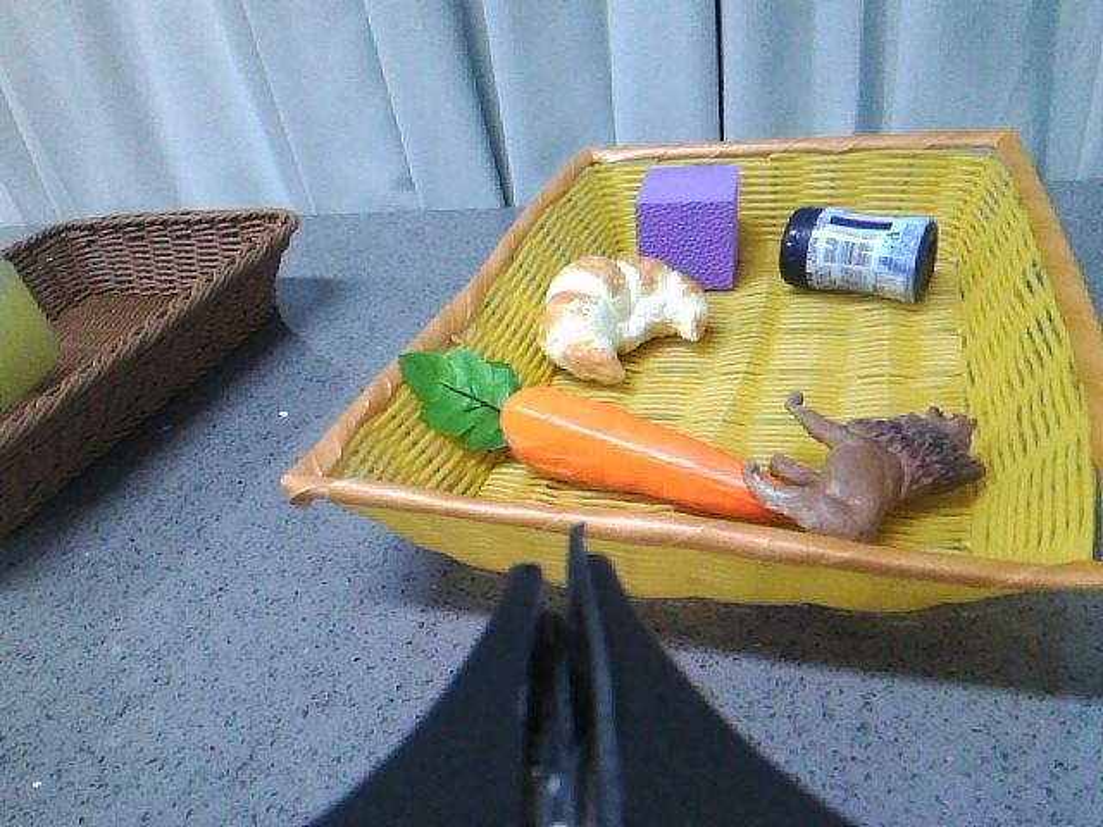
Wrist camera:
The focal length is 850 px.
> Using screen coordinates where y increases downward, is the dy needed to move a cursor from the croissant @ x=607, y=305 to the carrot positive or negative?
positive
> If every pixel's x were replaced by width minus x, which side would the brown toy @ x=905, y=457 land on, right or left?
left
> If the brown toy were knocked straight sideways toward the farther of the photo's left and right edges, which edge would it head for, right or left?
left
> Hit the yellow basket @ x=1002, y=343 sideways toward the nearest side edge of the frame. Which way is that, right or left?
right
